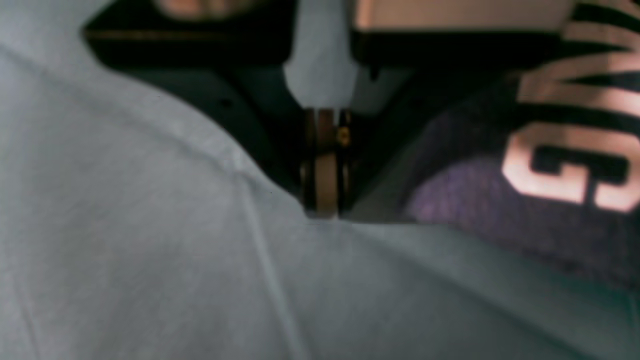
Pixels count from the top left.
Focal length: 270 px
### Is the lettered T-shirt @ [500, 220] more than 5.1 centimeters from where the picture was taken? (Y/N)
Y.

### Let me know the depth of the point at [235, 265]. In cm, please.
12.5 centimeters from the camera.

### How far into the scene is the cloth @ [150, 260], counting from the camera (cm)?
It's 12.7 centimeters away.

### What's the camera depth reading for the point at [530, 188] (cm)?
12.0 centimeters.

### Let me know whether the point at [494, 316] is farther from the camera than 5 centimeters. (Y/N)
Y.

### How much is the distance from the lettered T-shirt @ [500, 220] to the cloth @ [150, 260] (cm)?
About 16.1 centimeters, straight-line.

### Need depth of the point at [279, 313] from the camera. In cm, please.
About 12.0 centimeters.

